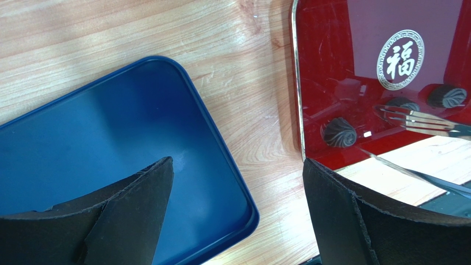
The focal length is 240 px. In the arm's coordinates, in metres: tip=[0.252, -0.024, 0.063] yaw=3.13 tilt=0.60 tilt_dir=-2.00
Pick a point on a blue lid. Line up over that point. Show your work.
Blue lid: pixel (111, 166)
Where the gripper would land: (220, 136)
Gap right in the image ≈ -0.087 m
Gap up in the image ≈ -0.017 m
Image right, in the arm's axes = (cos(yaw), sin(yaw)) = (cos(3.13), sin(3.13)) = (-1.000, 0.012)
Image up, in the arm's axes = (-sin(yaw), cos(yaw)) = (-0.012, -1.000)
Move = gap right × image right + gap up × image up = -0.087 × (-1.000, 0.012) + (-0.017) × (-0.012, -1.000) = (0.087, 0.016) m
New position = tip + move = (0.252, -0.024) + (0.087, 0.016) = (0.339, -0.008) m
Distance to move = √(0.087² + 0.016²) = 0.088 m
Lined up already (within 0.02 m)? 0.088 ≥ 0.02, so no
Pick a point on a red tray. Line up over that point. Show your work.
Red tray: pixel (343, 55)
Where the gripper would land: (220, 136)
Gap right in the image ≈ 0.110 m
Gap up in the image ≈ 0.066 m
Image right, in the arm's axes = (cos(yaw), sin(yaw)) = (cos(3.13), sin(3.13)) = (-1.000, 0.012)
Image up, in the arm's axes = (-sin(yaw), cos(yaw)) = (-0.012, -1.000)
Move = gap right × image right + gap up × image up = 0.110 × (-1.000, 0.012) + 0.066 × (-0.012, -1.000) = (-0.111, -0.065) m
New position = tip + move = (0.252, -0.024) + (-0.111, -0.065) = (0.141, -0.089) m
Distance to move = √((-0.111)² + (-0.065)²) = 0.129 m
Lined up already (within 0.02 m)? 0.129 ≥ 0.02, so no
